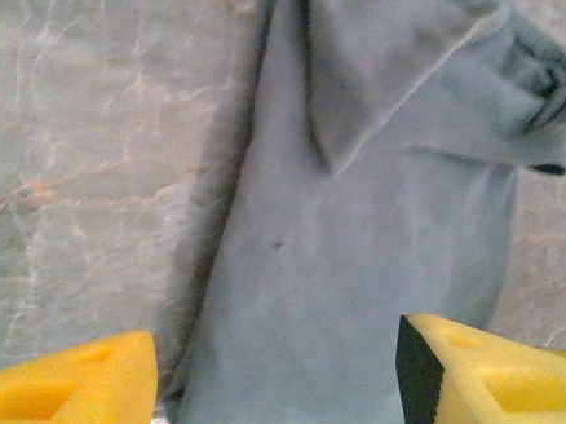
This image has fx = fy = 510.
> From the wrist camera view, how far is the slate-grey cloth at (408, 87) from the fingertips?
5.7 in
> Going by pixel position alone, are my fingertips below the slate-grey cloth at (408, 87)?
yes
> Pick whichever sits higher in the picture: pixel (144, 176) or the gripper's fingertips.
pixel (144, 176)
